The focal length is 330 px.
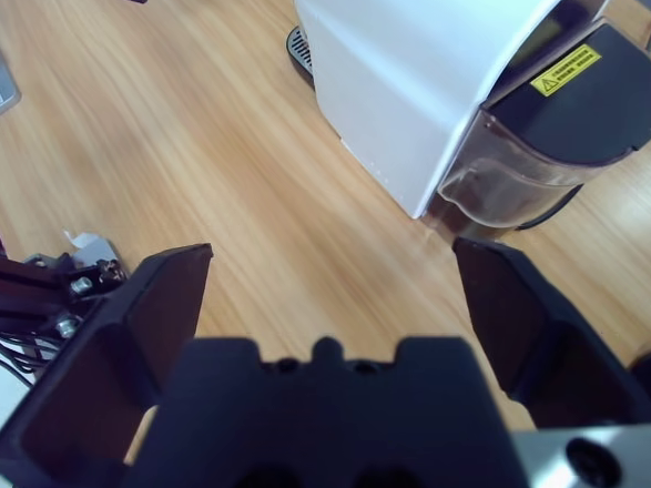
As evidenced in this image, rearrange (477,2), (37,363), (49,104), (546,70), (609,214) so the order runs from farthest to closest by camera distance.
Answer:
(49,104) → (609,214) → (37,363) → (546,70) → (477,2)

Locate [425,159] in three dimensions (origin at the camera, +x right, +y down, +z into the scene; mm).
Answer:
(76, -64, 253)

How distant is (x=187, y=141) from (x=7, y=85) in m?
0.285

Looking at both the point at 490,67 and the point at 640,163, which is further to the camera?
the point at 640,163

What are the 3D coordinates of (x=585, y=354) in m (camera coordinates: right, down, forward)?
(0.054, 0.023, 0.067)

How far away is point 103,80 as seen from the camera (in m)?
0.438

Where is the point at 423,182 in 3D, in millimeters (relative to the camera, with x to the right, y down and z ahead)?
(82, -51, 278)

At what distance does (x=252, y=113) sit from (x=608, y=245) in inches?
16.15

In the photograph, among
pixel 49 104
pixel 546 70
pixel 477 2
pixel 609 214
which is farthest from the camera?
pixel 49 104

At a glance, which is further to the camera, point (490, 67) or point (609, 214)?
point (609, 214)

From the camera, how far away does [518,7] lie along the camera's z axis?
0.151 meters

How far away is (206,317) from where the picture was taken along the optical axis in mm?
333

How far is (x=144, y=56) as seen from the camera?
17.52 inches

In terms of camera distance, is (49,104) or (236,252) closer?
(236,252)

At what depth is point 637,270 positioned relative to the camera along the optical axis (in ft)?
1.033

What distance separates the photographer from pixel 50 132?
41.9 cm

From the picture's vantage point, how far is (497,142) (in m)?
0.191

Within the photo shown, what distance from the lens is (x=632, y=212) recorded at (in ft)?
1.091

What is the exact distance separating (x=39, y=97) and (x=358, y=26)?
45.7 cm

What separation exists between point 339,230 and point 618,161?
229 millimetres

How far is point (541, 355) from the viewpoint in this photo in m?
0.077

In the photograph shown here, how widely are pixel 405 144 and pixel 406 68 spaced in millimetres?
62

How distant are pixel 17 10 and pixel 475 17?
0.692m
